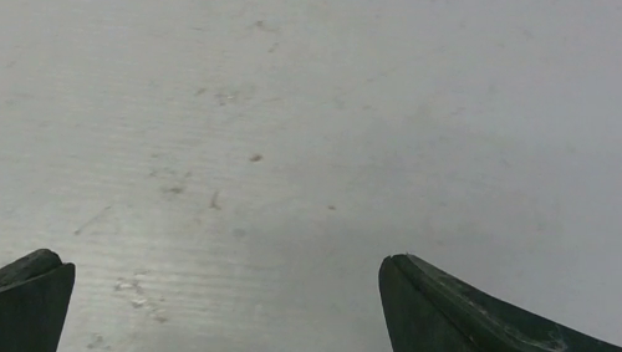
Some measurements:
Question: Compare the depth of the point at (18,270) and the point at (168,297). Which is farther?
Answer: The point at (168,297), by depth.

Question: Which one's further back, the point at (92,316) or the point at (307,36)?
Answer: Probably the point at (307,36).

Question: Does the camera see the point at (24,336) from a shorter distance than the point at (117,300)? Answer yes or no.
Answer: Yes

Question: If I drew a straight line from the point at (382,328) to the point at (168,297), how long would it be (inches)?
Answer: That's roughly 3.8 inches.

